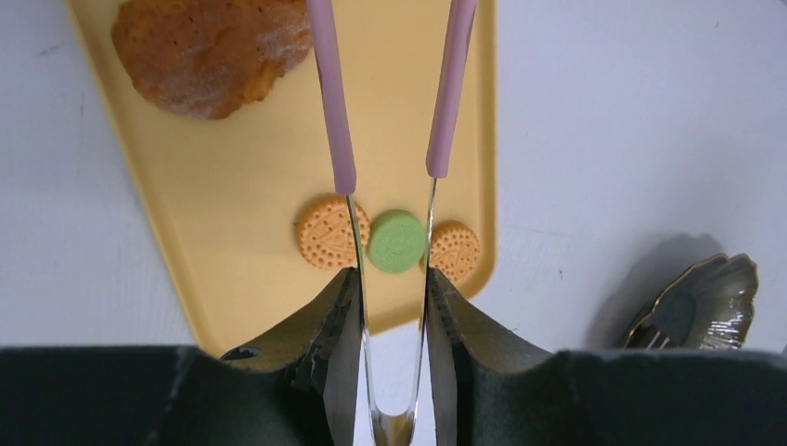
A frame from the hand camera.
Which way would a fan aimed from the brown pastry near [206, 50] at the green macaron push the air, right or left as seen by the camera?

right

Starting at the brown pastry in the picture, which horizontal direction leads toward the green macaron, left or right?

right

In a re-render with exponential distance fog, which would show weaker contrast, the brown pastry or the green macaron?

the green macaron

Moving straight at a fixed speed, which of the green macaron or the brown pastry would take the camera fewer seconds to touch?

the brown pastry

